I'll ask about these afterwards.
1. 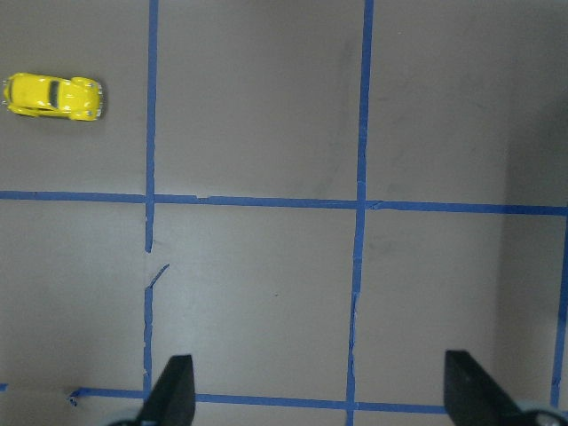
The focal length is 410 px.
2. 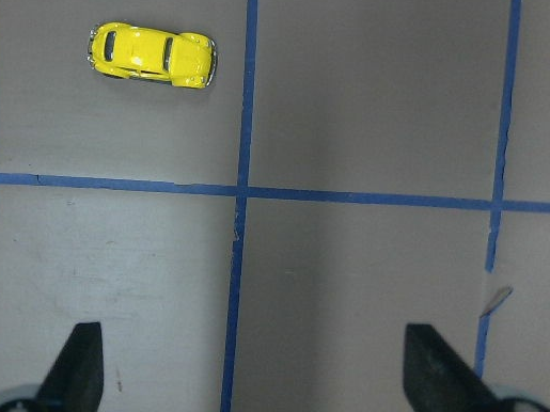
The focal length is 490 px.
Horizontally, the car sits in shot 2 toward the left.
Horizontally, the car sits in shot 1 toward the left.
